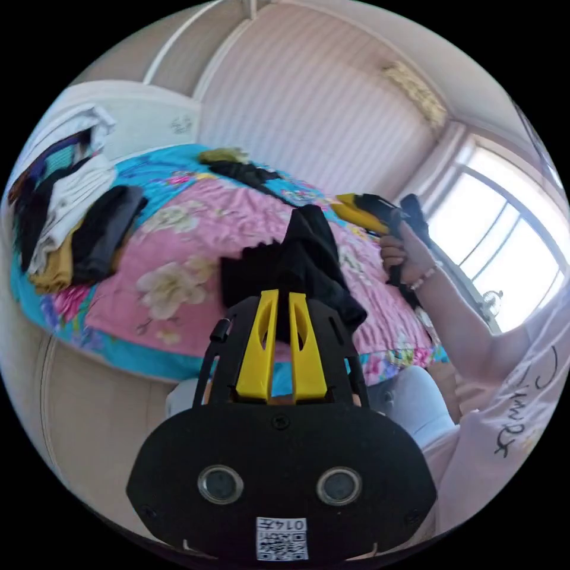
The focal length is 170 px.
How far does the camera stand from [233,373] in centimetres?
6.5

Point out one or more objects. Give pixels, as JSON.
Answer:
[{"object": "black long pants", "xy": [309, 261]}, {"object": "window", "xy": [511, 249]}]

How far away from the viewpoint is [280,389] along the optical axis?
35.8cm

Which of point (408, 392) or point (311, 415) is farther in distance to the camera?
point (408, 392)

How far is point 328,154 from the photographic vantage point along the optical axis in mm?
1745

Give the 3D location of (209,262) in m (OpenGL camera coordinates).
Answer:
(-0.194, 0.070, -0.384)

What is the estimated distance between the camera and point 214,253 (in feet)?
1.352

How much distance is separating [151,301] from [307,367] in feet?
1.113

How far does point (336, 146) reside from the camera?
1.654m

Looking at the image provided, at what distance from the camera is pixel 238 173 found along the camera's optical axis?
95.7cm

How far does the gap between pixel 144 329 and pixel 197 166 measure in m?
1.192

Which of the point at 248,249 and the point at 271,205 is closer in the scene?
the point at 248,249

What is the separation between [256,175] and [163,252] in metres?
1.125

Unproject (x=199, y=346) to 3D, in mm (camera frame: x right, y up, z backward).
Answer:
(-171, -108, -285)

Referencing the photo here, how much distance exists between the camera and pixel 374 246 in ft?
4.674

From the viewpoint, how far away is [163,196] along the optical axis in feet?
1.651

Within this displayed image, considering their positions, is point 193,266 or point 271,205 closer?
point 193,266

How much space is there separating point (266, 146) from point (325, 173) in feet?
2.833
